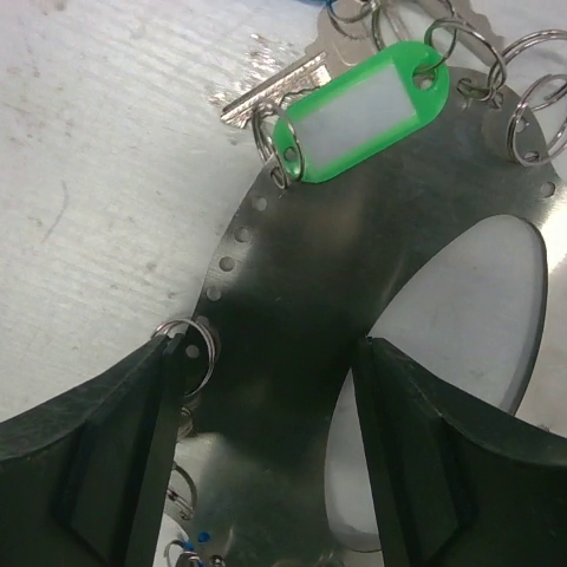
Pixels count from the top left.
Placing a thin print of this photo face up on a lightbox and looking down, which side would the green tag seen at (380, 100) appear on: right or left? right
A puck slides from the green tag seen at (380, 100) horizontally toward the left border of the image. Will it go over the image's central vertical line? yes
